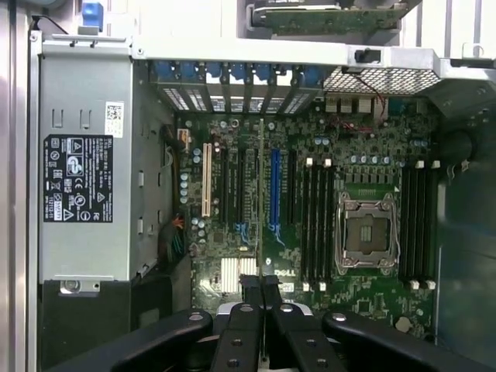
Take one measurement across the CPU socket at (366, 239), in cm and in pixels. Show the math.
Physical size ≈ 8.2 cm
Endpoints: (366, 201), (366, 267)
Apparent size = 267 − 201 = 66 px
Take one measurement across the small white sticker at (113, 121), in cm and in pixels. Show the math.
Physical size ≈ 2.5 cm
Endpoints: (113, 136), (115, 101)
Apparent size = √((115 − 113)² + (136 − 101)²) = 35 px
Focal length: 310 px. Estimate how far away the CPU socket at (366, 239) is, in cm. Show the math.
Depth = focal length × physical size ÷ apparent size = 310 × 8.2 ÷ 66 = 38.5 cm
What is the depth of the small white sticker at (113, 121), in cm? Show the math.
Depth = focal length × physical size ÷ apparent size = 310 × 2.5 ÷ 35 = 22.1 cm
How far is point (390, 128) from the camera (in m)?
0.38
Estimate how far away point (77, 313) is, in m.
0.22
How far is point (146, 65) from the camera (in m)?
0.25
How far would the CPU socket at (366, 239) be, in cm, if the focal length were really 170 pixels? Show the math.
Depth = focal length × physical size ÷ apparent size = 170 × 8.2 ÷ 66 = 21.1 cm
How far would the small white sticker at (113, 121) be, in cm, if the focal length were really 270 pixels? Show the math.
Depth = focal length × physical size ÷ apparent size = 270 × 2.5 ÷ 35 = 19.3 cm
